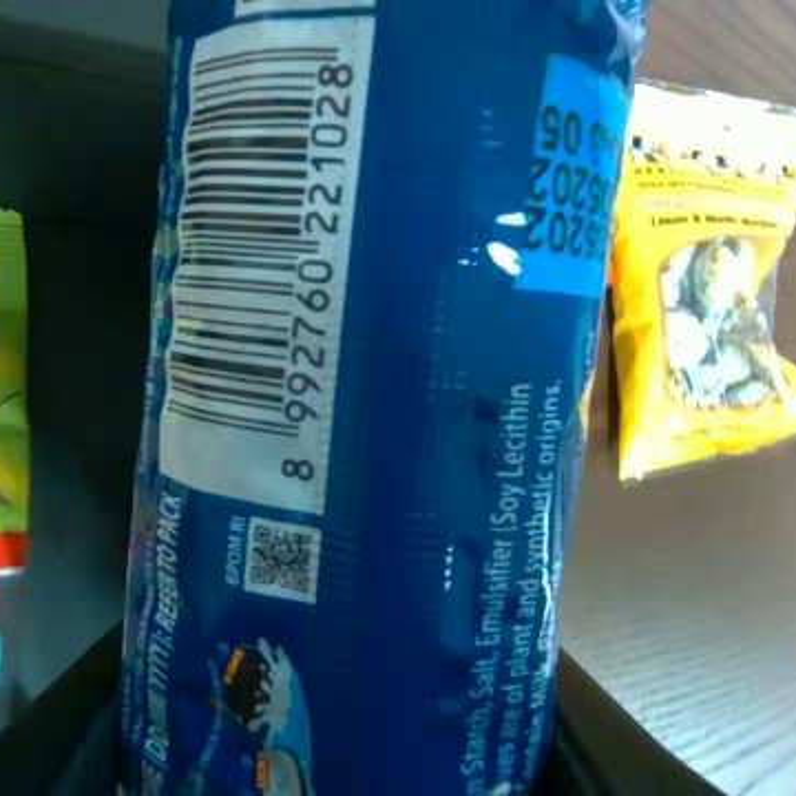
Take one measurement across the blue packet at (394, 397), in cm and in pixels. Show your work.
Real span ≈ 3.8 cm
Endpoints: (148, 379), (584, 411)
Apparent span = √((584 − 148)² + (411 − 379)²) = 437 px
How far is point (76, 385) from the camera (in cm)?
18.8
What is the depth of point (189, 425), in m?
0.061
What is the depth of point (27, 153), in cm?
16.9
